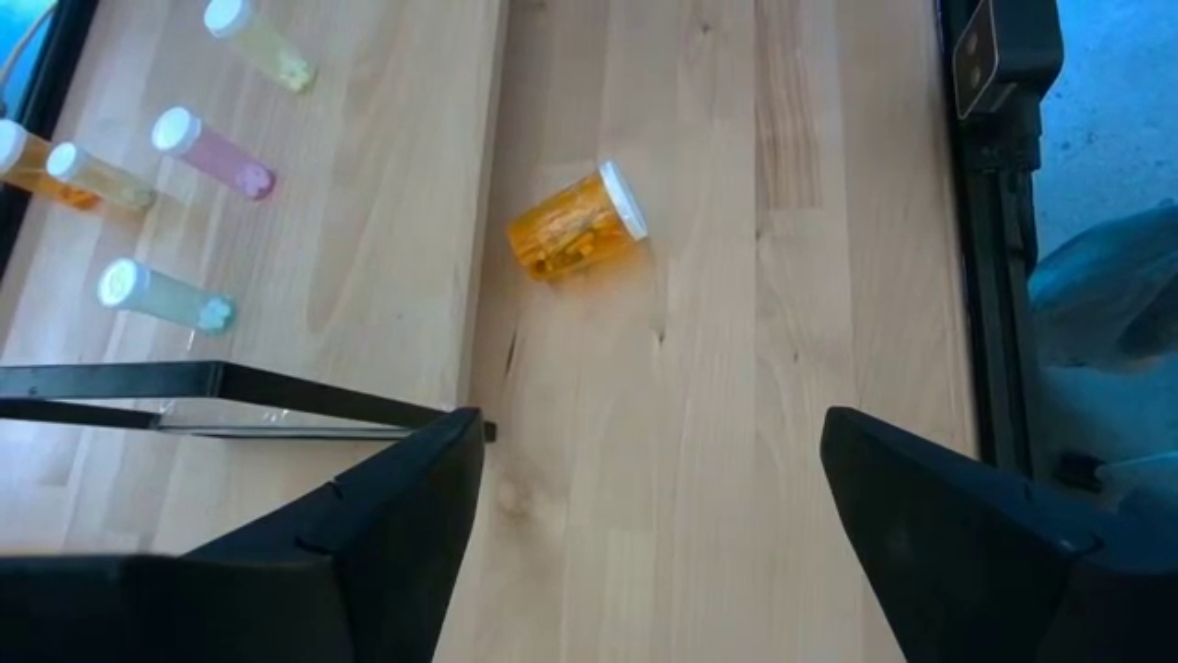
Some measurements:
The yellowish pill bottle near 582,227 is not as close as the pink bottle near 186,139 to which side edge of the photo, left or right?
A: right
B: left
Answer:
B
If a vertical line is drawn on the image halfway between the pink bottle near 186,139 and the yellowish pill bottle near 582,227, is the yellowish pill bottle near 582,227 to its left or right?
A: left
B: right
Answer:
B
